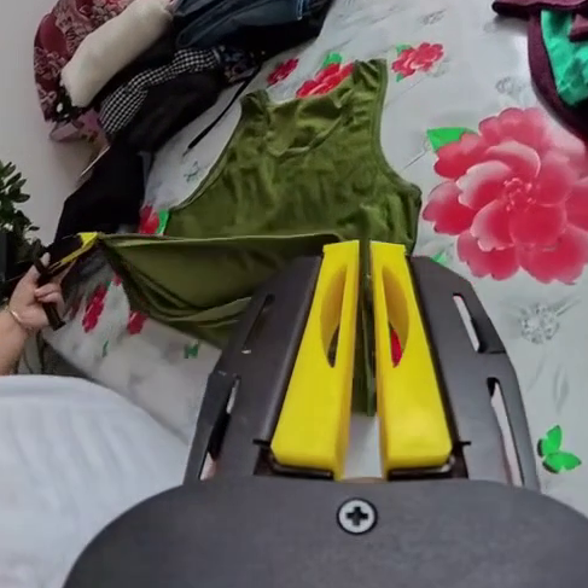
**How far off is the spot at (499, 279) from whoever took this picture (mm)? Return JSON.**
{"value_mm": 288}

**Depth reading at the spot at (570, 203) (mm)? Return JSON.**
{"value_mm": 254}

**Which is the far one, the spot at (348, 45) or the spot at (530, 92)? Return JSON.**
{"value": "spot at (348, 45)"}

